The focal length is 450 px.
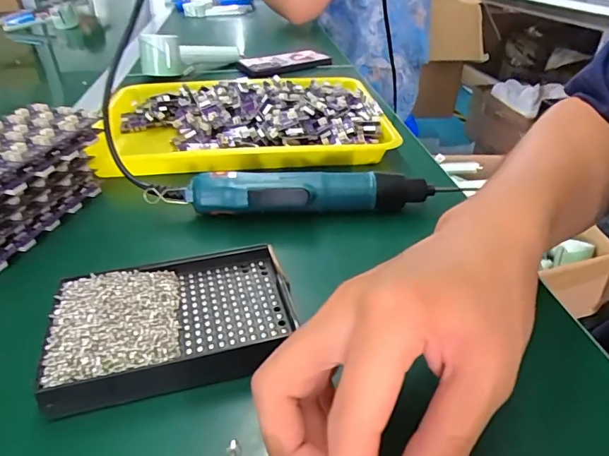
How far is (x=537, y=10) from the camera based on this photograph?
148.9 centimetres

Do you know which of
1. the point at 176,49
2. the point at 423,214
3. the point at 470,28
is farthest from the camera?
the point at 470,28

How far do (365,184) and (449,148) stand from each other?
1975 millimetres

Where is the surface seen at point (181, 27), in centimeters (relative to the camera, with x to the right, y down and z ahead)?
(-31.6, -51.6, 115.1)

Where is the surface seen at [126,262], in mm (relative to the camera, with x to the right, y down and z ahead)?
(-154, 30, 386)

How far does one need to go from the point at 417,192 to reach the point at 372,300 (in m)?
0.241

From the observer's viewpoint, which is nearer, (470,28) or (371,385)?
(371,385)

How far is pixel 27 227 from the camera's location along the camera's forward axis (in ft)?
1.148

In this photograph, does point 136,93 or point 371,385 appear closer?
point 371,385

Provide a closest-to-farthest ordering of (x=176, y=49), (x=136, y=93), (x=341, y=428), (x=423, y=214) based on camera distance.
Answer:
1. (x=341, y=428)
2. (x=423, y=214)
3. (x=136, y=93)
4. (x=176, y=49)

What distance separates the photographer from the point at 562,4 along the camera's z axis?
4.652 ft

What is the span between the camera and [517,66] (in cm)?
252.4

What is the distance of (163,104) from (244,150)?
0.171 meters

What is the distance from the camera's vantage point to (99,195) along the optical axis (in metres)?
0.421

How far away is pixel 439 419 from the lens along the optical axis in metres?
0.169

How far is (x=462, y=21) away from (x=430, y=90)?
26.4 cm

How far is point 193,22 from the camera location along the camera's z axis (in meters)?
1.179

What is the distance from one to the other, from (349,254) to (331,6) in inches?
35.11

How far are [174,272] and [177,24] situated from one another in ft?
3.365

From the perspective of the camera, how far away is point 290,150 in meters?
0.441

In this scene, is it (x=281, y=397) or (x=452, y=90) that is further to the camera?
(x=452, y=90)

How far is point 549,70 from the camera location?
7.072ft

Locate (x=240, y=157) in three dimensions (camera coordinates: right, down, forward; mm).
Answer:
(-63, -69, 438)
